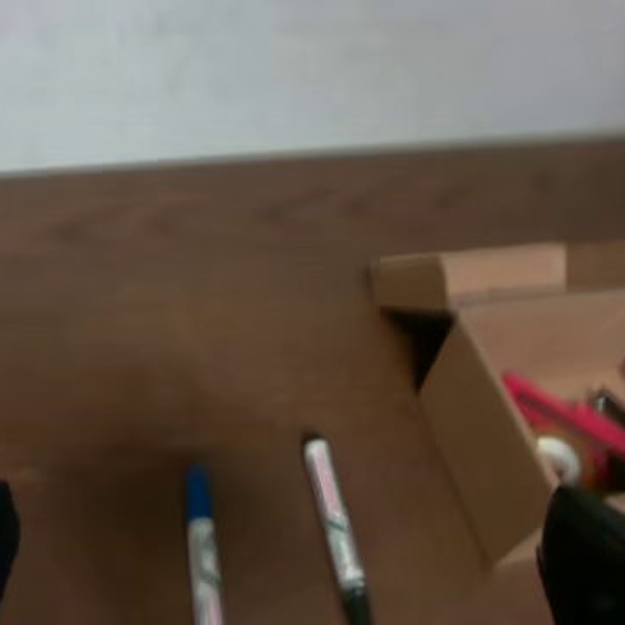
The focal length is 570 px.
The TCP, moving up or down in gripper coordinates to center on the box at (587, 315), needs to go 11 centimeters down.
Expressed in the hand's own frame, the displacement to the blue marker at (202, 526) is 4 centimeters left, 20 centimeters down and 18 centimeters forward.
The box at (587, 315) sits 39 centimeters from the gripper's fingertips.
